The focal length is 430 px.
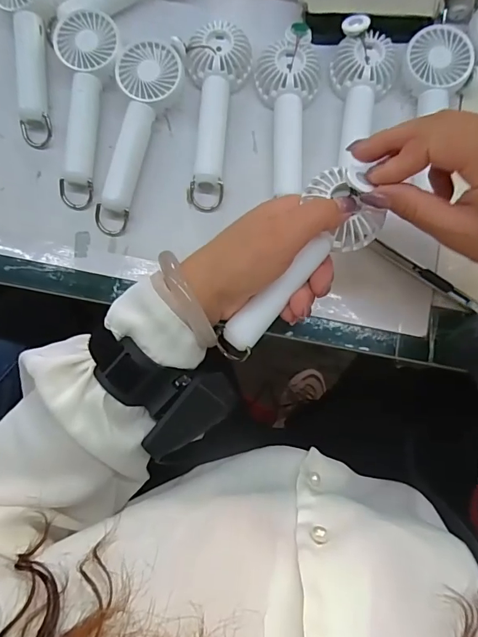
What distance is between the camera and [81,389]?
27.3 cm

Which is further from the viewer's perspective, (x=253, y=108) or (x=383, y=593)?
(x=253, y=108)

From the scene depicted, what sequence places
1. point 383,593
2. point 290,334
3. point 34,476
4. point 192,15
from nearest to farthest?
point 383,593 < point 34,476 < point 290,334 < point 192,15

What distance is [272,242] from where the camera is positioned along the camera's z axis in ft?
0.833

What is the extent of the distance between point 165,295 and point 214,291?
3.0cm

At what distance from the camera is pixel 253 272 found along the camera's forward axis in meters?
0.259

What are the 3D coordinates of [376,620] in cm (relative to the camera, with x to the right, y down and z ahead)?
(6.3, 13.8, 19.7)

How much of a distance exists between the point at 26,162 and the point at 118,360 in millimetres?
240

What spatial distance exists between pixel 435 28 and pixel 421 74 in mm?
42

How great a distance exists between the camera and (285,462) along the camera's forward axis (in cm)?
31.9

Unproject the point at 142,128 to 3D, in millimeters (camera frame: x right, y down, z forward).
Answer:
(-84, -165, 376)

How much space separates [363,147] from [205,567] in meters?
0.252

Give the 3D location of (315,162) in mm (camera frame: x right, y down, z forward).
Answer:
(68, -139, 387)

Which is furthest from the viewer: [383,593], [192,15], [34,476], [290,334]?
[192,15]

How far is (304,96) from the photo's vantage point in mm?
379

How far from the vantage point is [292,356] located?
41.78 inches

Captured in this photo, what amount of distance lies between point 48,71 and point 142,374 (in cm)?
30.8

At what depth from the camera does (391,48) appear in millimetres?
376

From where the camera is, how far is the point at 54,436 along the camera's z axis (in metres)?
0.283

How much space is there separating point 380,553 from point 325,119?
1.129 ft

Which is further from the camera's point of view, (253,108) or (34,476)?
(253,108)

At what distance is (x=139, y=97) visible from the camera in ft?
1.211

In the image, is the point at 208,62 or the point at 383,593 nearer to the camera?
the point at 383,593
